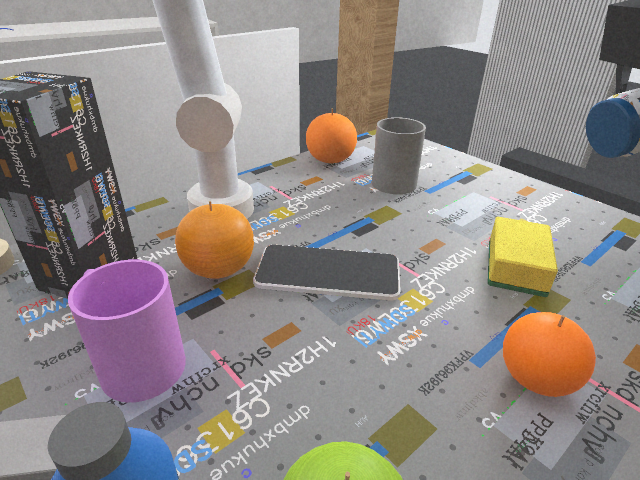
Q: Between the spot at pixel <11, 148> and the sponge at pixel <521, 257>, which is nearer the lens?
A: spot at pixel <11, 148>
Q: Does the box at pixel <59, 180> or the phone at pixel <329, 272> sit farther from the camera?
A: phone
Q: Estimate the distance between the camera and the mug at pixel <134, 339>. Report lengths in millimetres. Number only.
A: 323
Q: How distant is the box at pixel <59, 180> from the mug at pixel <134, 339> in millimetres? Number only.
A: 163
